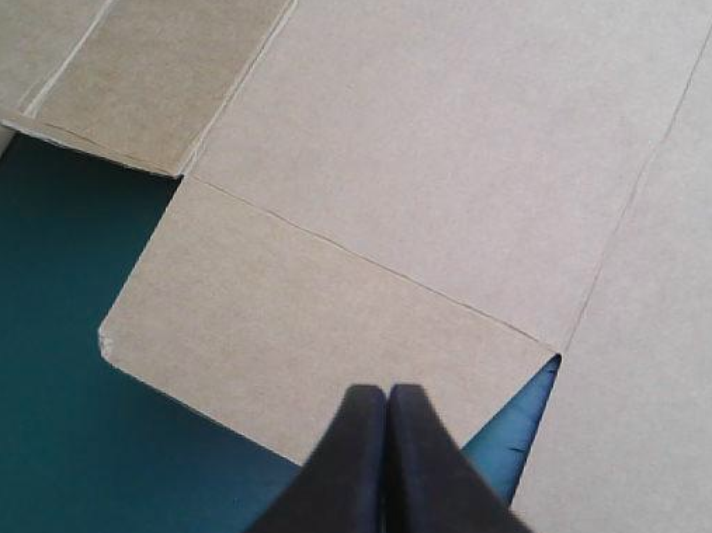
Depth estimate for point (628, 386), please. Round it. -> about 26 cm
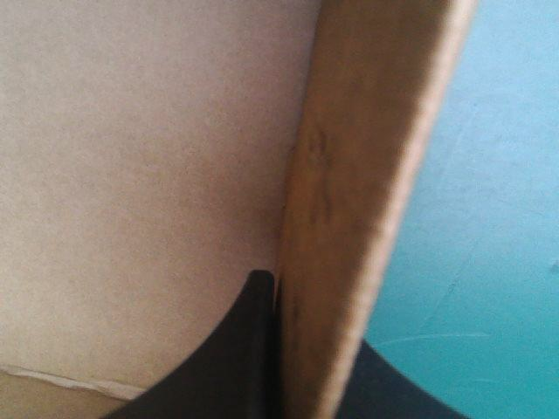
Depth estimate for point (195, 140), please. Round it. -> about 14 cm
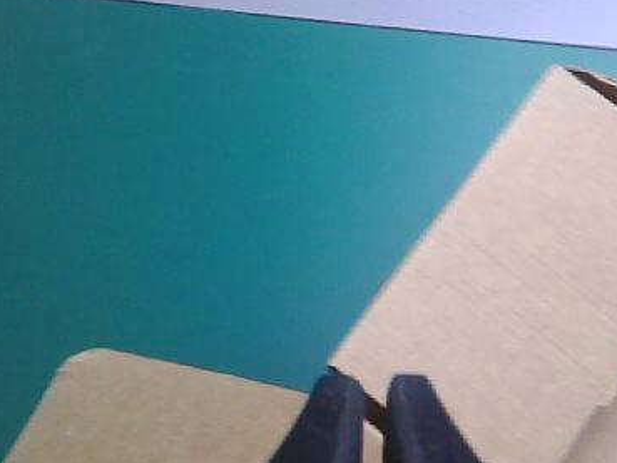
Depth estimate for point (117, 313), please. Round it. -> about 52 cm
